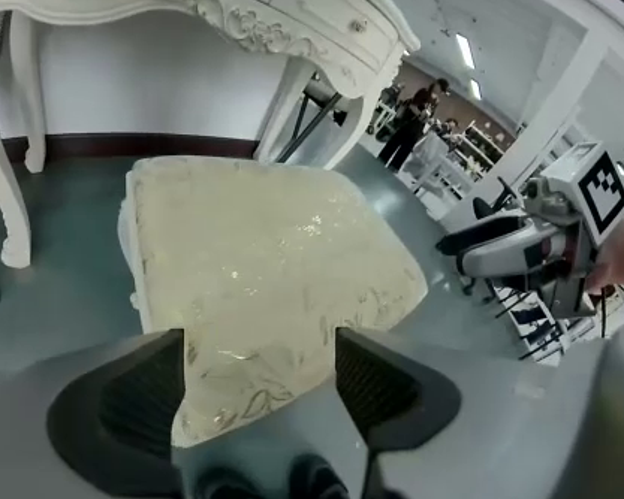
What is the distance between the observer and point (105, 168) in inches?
21.52

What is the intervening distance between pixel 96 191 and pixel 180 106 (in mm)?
432

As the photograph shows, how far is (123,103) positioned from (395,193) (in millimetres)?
2203

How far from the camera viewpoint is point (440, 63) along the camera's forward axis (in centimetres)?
424.3

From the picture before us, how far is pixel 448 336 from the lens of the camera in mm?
1160

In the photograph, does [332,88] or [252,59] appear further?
[252,59]

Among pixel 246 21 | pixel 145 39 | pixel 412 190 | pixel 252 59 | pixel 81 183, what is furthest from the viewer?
pixel 412 190

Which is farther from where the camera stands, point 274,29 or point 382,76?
point 382,76

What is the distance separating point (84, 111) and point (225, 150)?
0.612m

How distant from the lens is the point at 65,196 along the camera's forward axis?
0.412 metres

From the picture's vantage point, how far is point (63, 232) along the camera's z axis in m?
0.375

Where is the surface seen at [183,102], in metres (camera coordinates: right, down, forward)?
(-0.442, -0.535, 0.622)

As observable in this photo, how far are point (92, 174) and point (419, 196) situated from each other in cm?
291.2

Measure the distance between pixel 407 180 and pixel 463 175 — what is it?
64.4 cm

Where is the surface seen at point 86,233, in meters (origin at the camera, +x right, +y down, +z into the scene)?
(-0.598, -0.029, 0.418)

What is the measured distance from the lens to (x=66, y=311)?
0.308 metres

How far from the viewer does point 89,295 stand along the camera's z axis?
35.7cm

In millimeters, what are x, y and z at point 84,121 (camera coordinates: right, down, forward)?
(-714, -412, 423)

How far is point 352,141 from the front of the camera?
0.724 meters

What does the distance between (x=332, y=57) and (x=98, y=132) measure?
0.780 m

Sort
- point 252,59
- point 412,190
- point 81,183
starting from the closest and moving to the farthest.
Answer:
point 81,183, point 252,59, point 412,190

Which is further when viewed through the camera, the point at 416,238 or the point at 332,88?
the point at 416,238

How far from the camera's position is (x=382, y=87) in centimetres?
59.9
